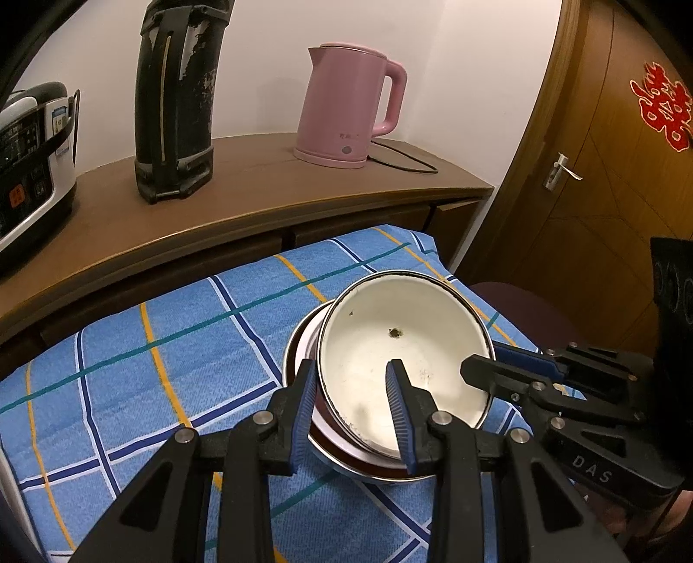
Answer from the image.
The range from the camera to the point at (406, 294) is 17.4 centimetres.
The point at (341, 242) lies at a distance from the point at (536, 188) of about 83.6 centimetres.
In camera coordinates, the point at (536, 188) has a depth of 71.0 centimetres.
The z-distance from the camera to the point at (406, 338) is 19.0 centimetres.
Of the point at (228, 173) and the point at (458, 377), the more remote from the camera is the point at (228, 173).
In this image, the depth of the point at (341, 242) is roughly 34.0 centimetres.
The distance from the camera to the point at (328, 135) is 38.9 centimetres.
